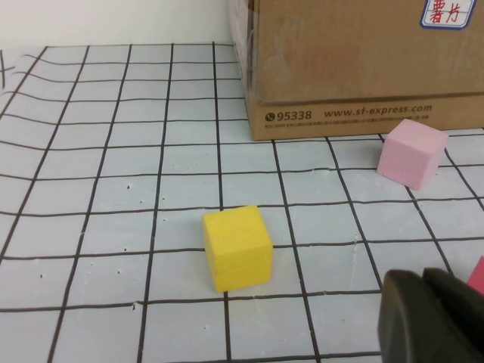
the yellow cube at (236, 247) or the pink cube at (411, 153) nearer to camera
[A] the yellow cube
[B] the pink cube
[A]
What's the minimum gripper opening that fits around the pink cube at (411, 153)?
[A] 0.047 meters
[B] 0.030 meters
[A]
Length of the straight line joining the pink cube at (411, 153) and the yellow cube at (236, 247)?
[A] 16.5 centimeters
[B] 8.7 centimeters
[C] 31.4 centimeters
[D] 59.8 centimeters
[A]
